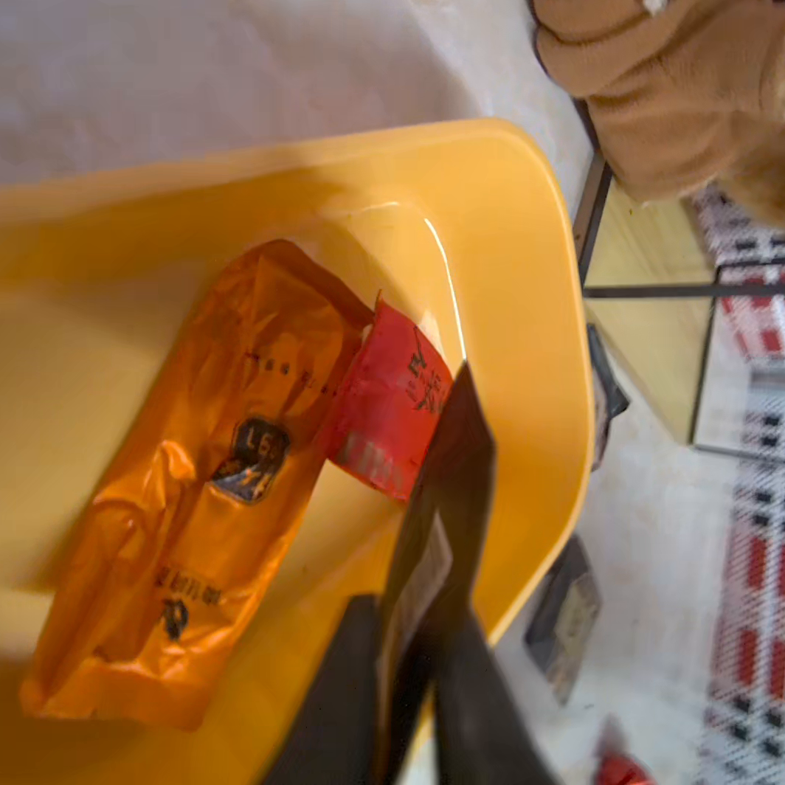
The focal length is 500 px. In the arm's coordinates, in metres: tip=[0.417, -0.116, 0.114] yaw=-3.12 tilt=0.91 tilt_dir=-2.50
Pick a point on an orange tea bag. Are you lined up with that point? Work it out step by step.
Orange tea bag: at (195, 513)
Spot straight below the gripper: (216, 519)
Error right in the image ~ -0.005 m
Error up in the image ~ 0.002 m
Image right, in the arm's axes = (cos(yaw), sin(yaw)) = (cos(-3.12), sin(-3.12)) = (-1.000, -0.022)
Image up, in the arm's axes = (-sin(yaw), cos(yaw)) = (0.022, -1.000)
Move = error right * image right + error up * image up = -0.005 * (-1.000, -0.022) + 0.002 * (0.022, -1.000) = (0.005, -0.002) m
New position = tip + move = (0.417, -0.116) + (0.005, -0.002) = (0.422, -0.118) m
Distance to move = sqrt(0.005**2 + (-0.002)**2) = 0.005 m
Lined up (within 0.02 m)? 0.005 < 0.02, so yes
